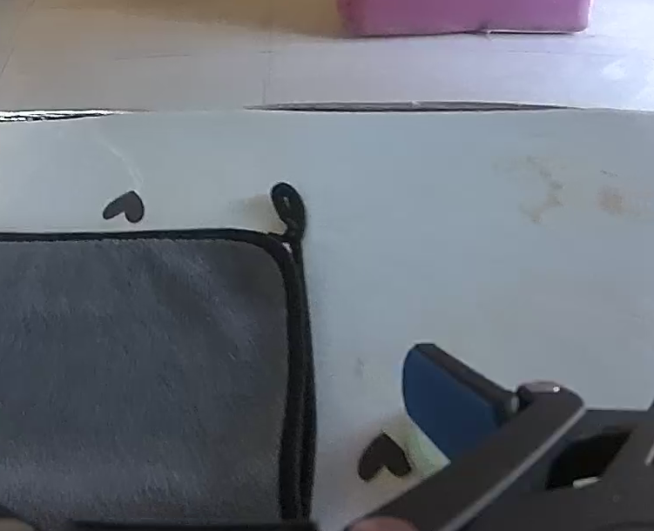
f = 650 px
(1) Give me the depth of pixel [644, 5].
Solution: Approximately 189.0 centimeters.
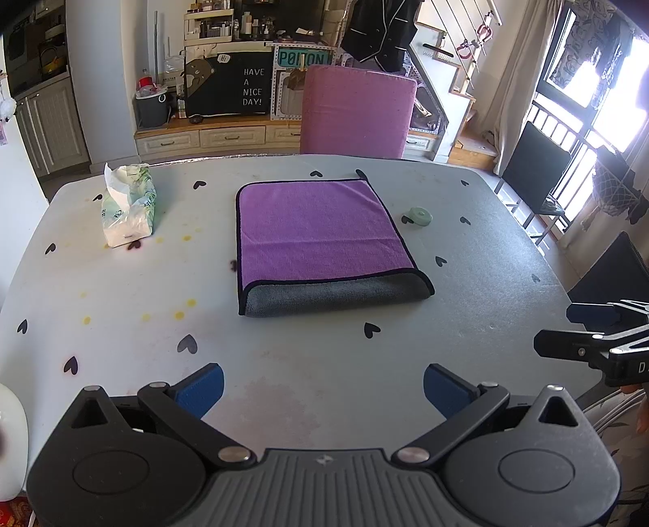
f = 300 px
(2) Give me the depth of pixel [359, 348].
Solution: Approximately 41.3 centimeters.
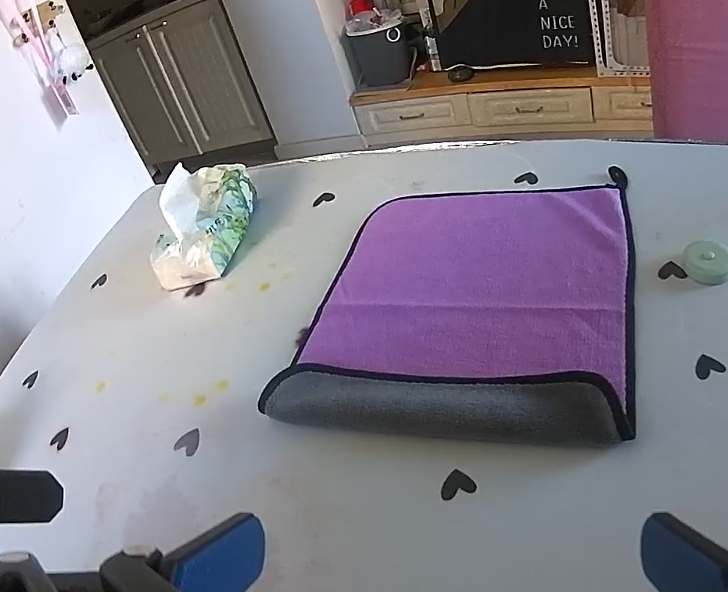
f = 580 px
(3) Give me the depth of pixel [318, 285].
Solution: Approximately 62.2 centimeters.
